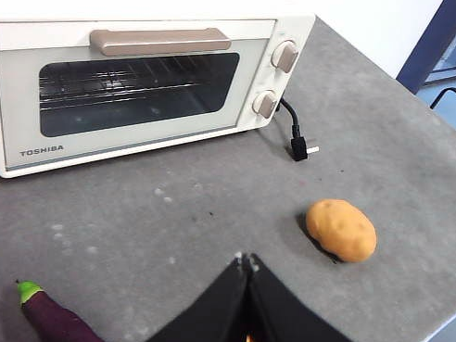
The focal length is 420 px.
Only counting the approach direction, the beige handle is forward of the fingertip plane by 30.0 cm.
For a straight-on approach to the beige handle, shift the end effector 7.6 cm left and 5.8 cm up.
